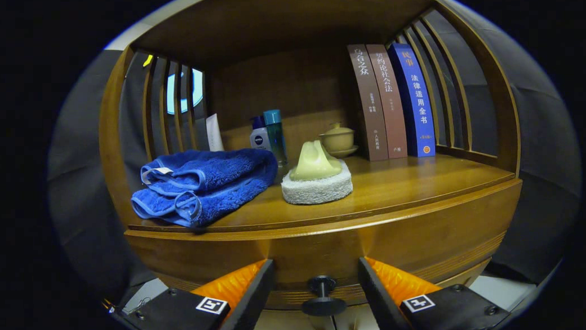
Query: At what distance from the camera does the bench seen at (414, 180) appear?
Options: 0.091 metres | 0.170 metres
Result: 0.170 metres
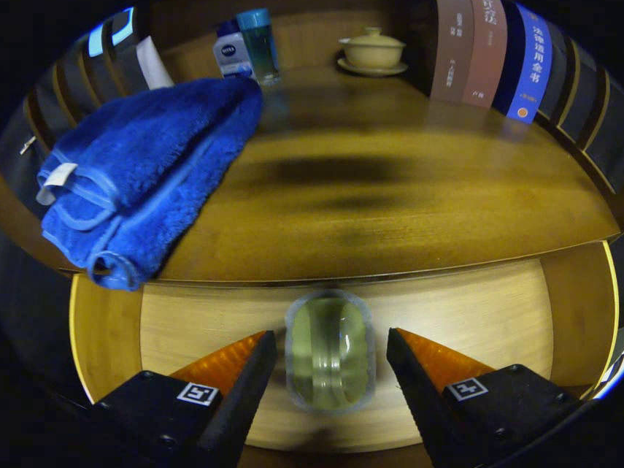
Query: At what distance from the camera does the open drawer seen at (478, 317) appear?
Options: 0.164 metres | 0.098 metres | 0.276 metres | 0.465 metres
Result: 0.164 metres
